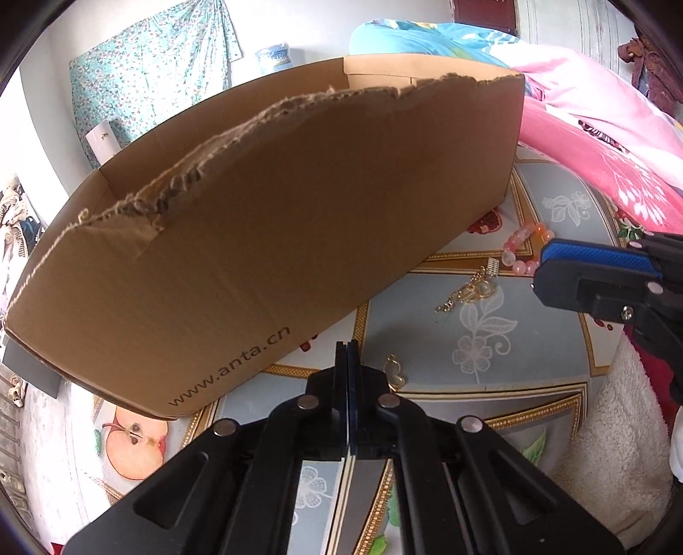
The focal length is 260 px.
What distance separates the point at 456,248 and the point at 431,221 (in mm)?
41

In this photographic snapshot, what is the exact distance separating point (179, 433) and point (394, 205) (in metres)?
0.167

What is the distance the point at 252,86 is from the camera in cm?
19.5

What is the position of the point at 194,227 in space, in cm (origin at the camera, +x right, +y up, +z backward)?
(-4.1, 1.7, -6.3)

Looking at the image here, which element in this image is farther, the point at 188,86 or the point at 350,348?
the point at 188,86

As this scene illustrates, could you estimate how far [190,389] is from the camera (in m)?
0.105

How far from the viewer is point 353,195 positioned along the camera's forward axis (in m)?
0.091

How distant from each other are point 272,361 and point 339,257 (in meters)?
0.066

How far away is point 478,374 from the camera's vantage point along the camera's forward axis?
112 millimetres

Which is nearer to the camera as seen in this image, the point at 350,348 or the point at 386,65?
the point at 350,348

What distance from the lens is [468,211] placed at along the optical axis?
15.6 cm

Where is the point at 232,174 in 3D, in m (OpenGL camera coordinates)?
(-0.029, 0.030, -0.060)

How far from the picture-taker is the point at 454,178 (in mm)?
122

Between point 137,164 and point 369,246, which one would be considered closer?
point 369,246

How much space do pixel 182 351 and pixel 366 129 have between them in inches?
4.13

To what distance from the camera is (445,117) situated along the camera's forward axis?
0.289ft

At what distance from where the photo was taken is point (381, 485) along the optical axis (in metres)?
0.089
